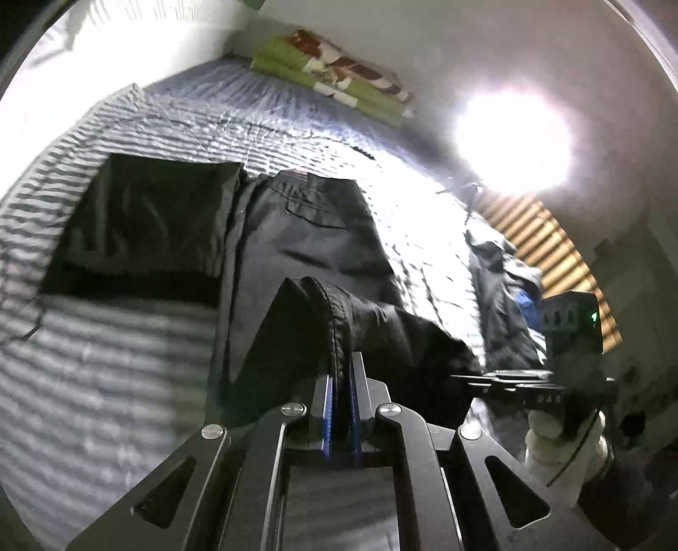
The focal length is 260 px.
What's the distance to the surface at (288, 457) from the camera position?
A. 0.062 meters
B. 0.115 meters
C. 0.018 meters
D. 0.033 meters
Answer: A. 0.062 meters
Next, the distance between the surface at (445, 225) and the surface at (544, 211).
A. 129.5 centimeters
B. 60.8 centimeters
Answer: B. 60.8 centimeters
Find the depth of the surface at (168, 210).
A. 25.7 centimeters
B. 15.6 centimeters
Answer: A. 25.7 centimeters
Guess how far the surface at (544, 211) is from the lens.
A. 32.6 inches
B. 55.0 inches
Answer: A. 32.6 inches
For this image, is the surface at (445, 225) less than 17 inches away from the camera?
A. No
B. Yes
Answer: A. No
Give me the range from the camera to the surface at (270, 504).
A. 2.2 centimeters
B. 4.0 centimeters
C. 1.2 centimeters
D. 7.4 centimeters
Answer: B. 4.0 centimeters
